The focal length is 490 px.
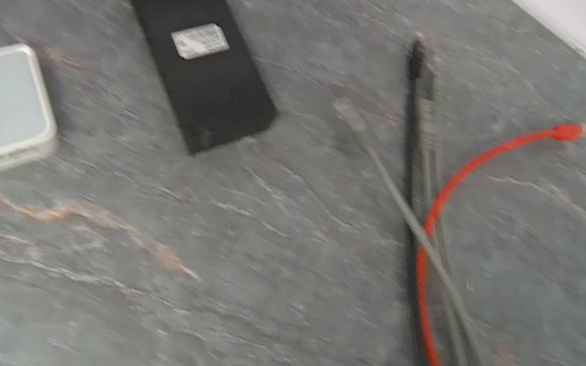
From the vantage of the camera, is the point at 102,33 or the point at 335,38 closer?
the point at 102,33

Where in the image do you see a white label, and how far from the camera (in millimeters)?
[200, 42], 349 millimeters

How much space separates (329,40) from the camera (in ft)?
1.367

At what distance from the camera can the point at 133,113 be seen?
34.2 centimetres

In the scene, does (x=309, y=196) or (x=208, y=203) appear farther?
(x=309, y=196)

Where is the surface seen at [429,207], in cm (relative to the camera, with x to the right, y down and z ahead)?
(10.1, 1.6, 38.2)

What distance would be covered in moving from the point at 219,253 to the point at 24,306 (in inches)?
4.82

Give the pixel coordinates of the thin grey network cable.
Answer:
(453, 292)

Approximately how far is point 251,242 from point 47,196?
0.454 ft

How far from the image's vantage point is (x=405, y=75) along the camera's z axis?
42.9 centimetres

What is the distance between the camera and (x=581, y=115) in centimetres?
47.3

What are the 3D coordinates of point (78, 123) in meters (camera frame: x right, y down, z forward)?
(-0.152, -0.040, 0.327)

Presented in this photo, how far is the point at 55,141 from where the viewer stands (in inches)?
12.52

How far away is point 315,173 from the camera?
0.370 metres

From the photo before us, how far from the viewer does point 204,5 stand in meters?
0.360

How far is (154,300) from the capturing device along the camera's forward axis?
1.001 feet

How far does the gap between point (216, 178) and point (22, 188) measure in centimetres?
12.8

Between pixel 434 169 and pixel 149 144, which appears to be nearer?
pixel 149 144

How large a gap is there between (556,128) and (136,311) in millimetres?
370
